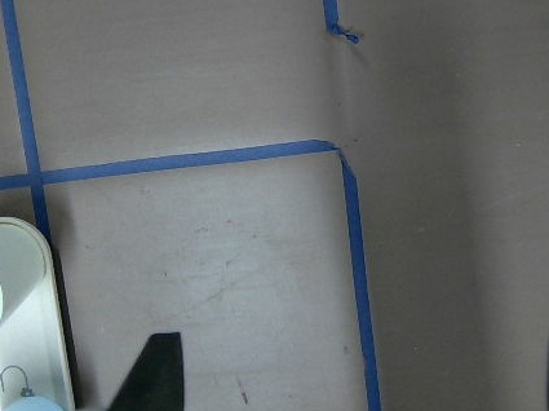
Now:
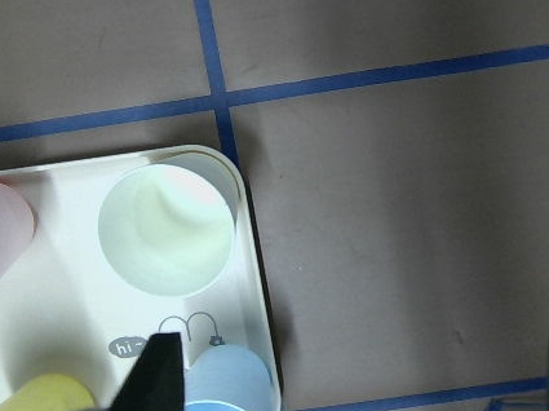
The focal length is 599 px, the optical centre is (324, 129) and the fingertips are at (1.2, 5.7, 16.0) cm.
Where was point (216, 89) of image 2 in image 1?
[32, 169]
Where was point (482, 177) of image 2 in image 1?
[264, 252]
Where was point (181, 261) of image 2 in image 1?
out of view
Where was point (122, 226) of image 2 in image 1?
out of view
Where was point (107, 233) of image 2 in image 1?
out of view
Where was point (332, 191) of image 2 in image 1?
[133, 261]
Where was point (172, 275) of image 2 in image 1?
out of view
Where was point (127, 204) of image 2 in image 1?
out of view
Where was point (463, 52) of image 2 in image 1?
[246, 143]
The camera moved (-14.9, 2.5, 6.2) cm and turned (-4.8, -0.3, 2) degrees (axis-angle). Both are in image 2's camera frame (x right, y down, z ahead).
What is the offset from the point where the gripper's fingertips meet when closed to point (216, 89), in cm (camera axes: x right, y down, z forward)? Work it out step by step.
In image 1: (32, 169)
Lens distortion: small
Without the rotation = (32, 169) rotated by (4.8, 0.3, -2) degrees = (37, 129)
Disparity in x = 37 - 216 = -179 px
Pixels from centre = 37 - 324 = -287 px
Depth = (focal length · move right - pixels from centre · move ahead) / disparity = (599 · (-14.9) - (-287) · 6.2) / (-179) = (-8925.1 - (-1779.4)) / (-179) = -7145.7 / (-179) = 39.9 cm
Right of the camera = (x - centre x) · depth / focal length = (216 - 324) · 39.9 / 599 = -7.2 cm
Down from the camera = (y - centre y) · depth / focal length = (89 - 129) · 39.9 / 599 = -2.7 cm
From the fingertips = (right, down, depth) - fingertips = (-7.2, -2.7, 39.9) - (1.2, 5.7, 16.0) = (-8.4, -8.4, 23.9) cm
Would the fingertips close on that exact spot? no
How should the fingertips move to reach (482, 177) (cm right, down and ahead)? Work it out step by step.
In image 1: (264, 252)
Lens distortion: small
Without the rotation = (264, 252) rotated by (4.8, 0.3, -2) degrees = (271, 202)
Disparity in x = 271 - 482 = -211 px
Pixels from centre = 271 - 324 = -53 px
Depth = (focal length · move right - pixels from centre · move ahead) / disparity = (599 · (-14.9) - (-53) · 6.2) / (-211) = (-8925.1 - (-328.6)) / (-211) = -8596.5 / (-211) = 40.7 cm
Right of the camera = (x - centre x) · depth / focal length = (482 - 324) · 40.7 / 599 = 10.7 cm
Down from the camera = (y - centre y) · depth / focal length = (177 - 129) · 40.7 / 599 = 3.3 cm
From the fingertips = (right, down, depth) - fingertips = (10.7, 3.3, 40.7) - (1.2, 5.7, 16.0) = (9.5, -2.4, 24.7) cm
Would the fingertips close on that exact spot? no
